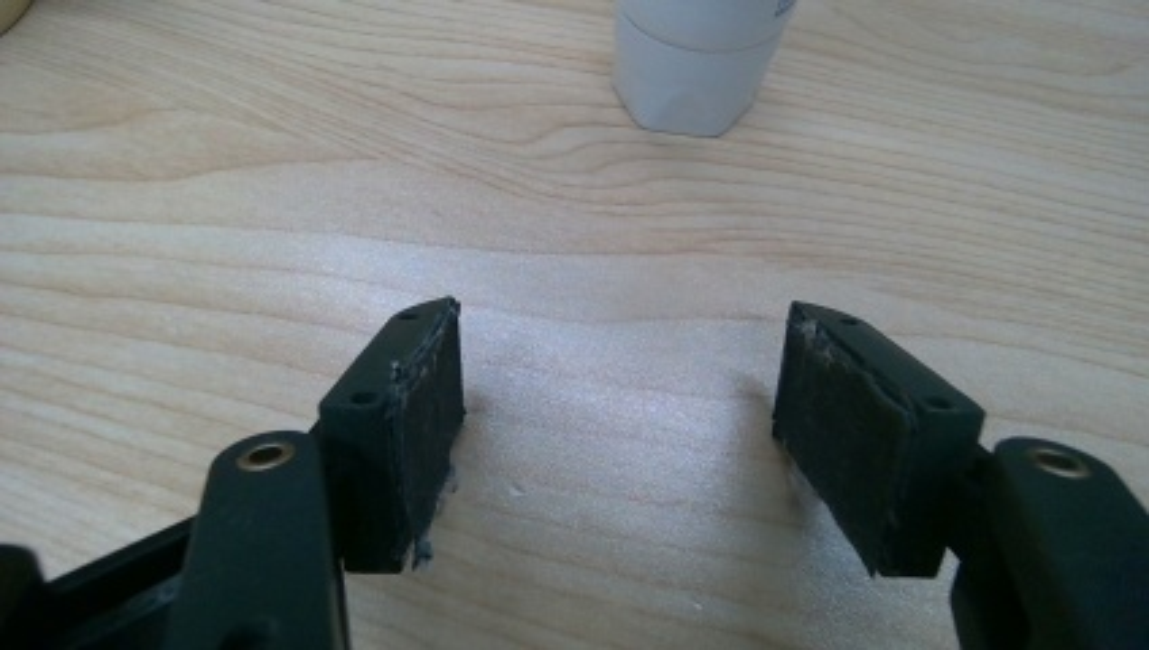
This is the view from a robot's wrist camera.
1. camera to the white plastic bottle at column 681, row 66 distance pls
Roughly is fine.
12 cm.
